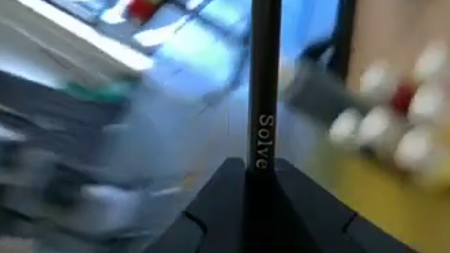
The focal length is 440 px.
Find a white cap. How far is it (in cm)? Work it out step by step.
Pixel: (345, 125)
Opposite edges: (340, 146), (348, 109)
Size in pixels = sqrt((348 - 340)^2 + (146 - 109)^2) = 38 px
Physical size ≈ 3.5 cm
Distance from the camera = focal length * physical size / size in pixels = 440 * 3.5 / 38 = 40.5 cm
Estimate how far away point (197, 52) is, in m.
4.019
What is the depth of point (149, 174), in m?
3.542
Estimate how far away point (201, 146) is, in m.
2.981
